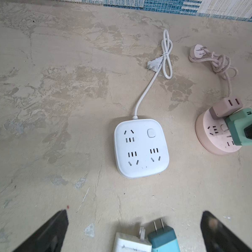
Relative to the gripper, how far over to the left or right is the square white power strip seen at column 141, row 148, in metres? right by 0.016m
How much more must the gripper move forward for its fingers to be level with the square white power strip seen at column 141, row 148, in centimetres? 14.9cm
